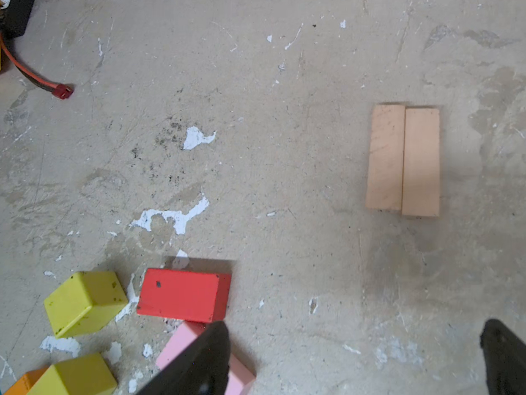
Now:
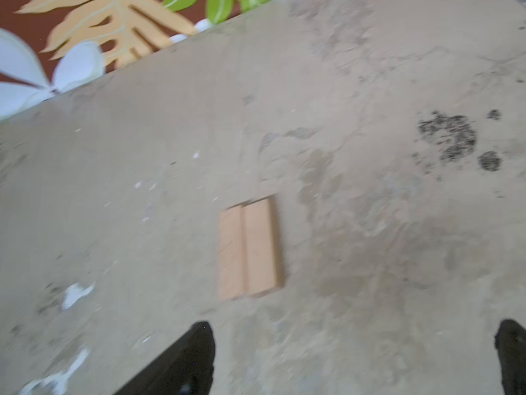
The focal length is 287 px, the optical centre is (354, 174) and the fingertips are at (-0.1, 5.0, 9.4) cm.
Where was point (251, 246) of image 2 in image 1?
[412, 160]
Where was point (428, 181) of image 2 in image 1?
out of view
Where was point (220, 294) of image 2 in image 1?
[367, 200]
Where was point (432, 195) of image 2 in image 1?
out of view
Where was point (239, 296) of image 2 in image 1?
[387, 210]
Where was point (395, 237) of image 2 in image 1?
out of view
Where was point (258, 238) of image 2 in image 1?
[422, 154]
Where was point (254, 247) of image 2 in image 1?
[415, 162]
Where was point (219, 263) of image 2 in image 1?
[370, 166]
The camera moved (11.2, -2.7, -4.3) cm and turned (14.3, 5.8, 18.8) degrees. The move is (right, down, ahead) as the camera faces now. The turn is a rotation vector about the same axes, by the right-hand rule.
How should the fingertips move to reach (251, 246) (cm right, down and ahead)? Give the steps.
In image 1: (412, 160)
Lens distortion: small
Corrected for the turn = (412, 160) rotated by (-14.3, -5.8, -18.8) degrees = (387, 217)
Shift in x = 387 − 251 = 136 px
Pixels from centre = 387 − 354 = 33 px
Depth = (focal length × move right − pixels from centre × move ahead) ÷ shift = (287 × 11.2 − 33 × (-4.3)) ÷ 136 = (3214.4 − (-141.9)) ÷ 136 = 3356.3 ÷ 136 = 24.7 cm
Right of the camera ≈ -8.8 cm
Down from the camera ≈ 5.8 cm
From the fingertips = (right, down, depth) − fingertips = (-8.8, 5.8, 24.7) − (-0.1, 5.0, 9.4) = (-8.7, 0.8, 15.3) cm
Between the fingers? no
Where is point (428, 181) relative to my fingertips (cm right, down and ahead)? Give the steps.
In image 1: out of view, so can't triangulate
Depth by eye ≈ 25.5 cm
Right of the camera = (x − centre x) × depth ÷ focal length = (428 − 354) × 25.5 ÷ 287 = 6.6 cm
Down from the camera = (y − centre y) × depth ÷ focal length = (181 − 174) × 25.5 ÷ 287 = 0.6 cm
From the fingertips = (right, down, depth) − fingertips = (6.6, 0.6, 25.5) − (-0.1, 5.0, 9.4) = (6.7, -4.4, 16.1) cm
Between the fingers? no
